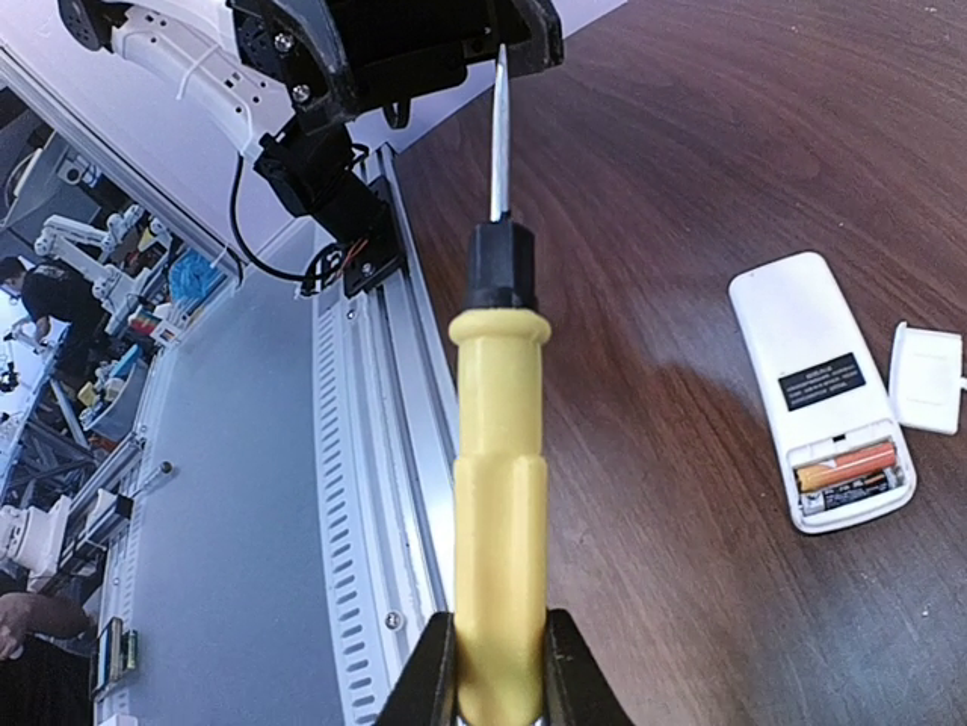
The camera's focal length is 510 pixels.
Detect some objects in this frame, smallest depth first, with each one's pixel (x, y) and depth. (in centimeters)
black battery: [881, 481], 15.5 cm
orange battery: [854, 465], 16.5 cm
white battery cover: [926, 380], 16.9 cm

